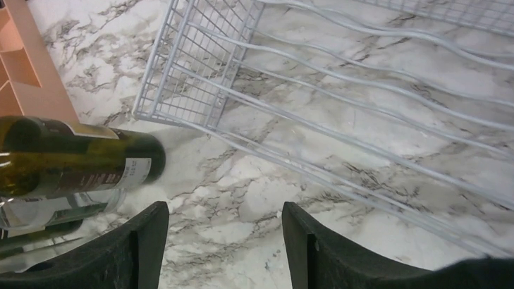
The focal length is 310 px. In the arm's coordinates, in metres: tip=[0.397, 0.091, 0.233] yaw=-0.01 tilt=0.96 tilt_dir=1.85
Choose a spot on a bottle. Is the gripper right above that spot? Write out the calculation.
Bottle: at (29, 156)
Going straight down, the gripper lands at: (307, 190)
Gap right in the picture: about -0.189 m
Gap up in the picture: about 0.034 m
Picture right, in the arm's axes = (cos(yaw), sin(yaw)) = (cos(-0.01), sin(-0.01)) = (1.000, -0.010)
Picture up, in the arm's axes = (-sin(yaw), cos(yaw)) = (0.010, 1.000)
Move = gap right * picture right + gap up * picture up = -0.189 * (1.000, -0.010) + 0.034 * (0.010, 1.000) = (-0.189, 0.036) m
New position = tip + move = (0.397, 0.091) + (-0.189, 0.036) = (0.208, 0.127) m
Distance to move = sqrt((-0.189)^2 + 0.036^2) = 0.192 m
Lined up (within 0.02 m)? 0.192 >= 0.02, so no
